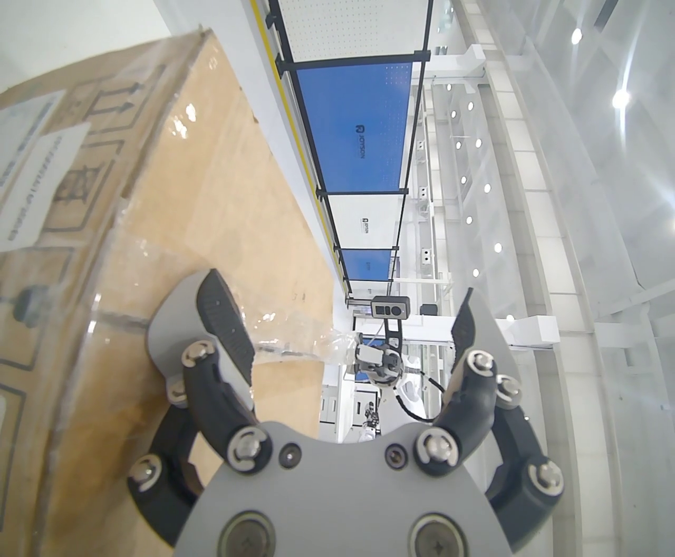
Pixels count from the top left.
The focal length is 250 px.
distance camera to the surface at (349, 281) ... 6147 mm
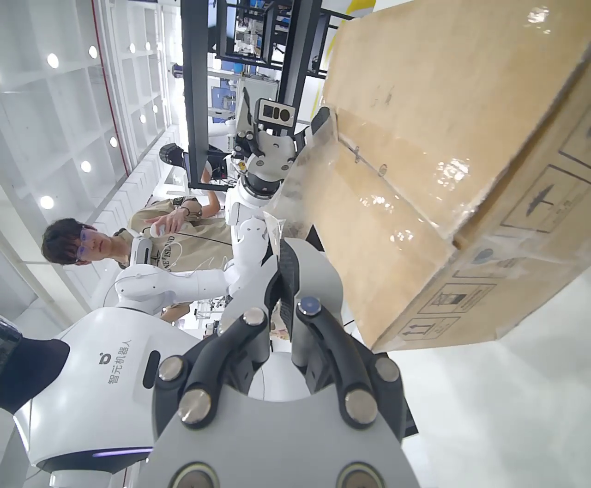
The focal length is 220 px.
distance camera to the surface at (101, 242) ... 955 mm
